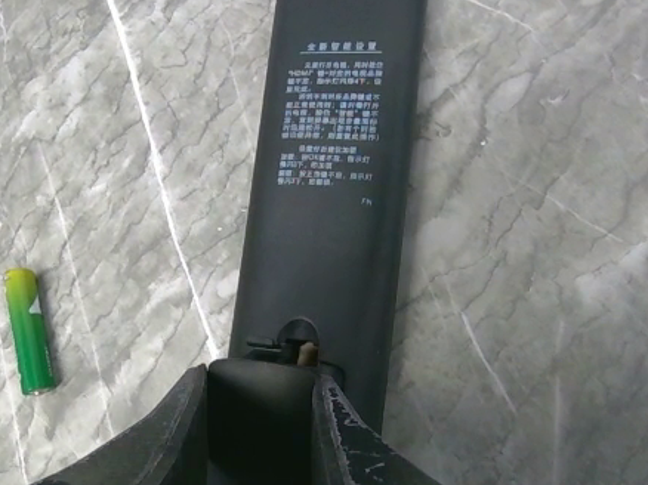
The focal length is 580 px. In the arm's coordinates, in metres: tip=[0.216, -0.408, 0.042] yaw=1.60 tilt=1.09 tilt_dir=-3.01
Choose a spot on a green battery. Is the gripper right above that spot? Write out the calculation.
Green battery: at (34, 365)
Spot straight below the gripper: (268, 387)
Gap right in the picture ≈ -0.086 m
Gap up in the picture ≈ 0.010 m
Picture right, in the arm's axes = (cos(yaw), sin(yaw)) = (cos(1.60), sin(1.60)) = (-0.029, 1.000)
Picture up, in the arm's axes = (-sin(yaw), cos(yaw)) = (-1.000, -0.029)
Move = gap right · picture right + gap up · picture up = -0.086 · (-0.029, 1.000) + 0.010 · (-1.000, -0.029) = (-0.008, -0.086) m
Goal = tip + move = (0.216, -0.408) + (-0.008, -0.086) = (0.208, -0.494) m
Length of the move = √((-0.008)² + (-0.086)²) = 0.086 m
Lined up (within 0.02 m)? 0.086 ≥ 0.02, so no
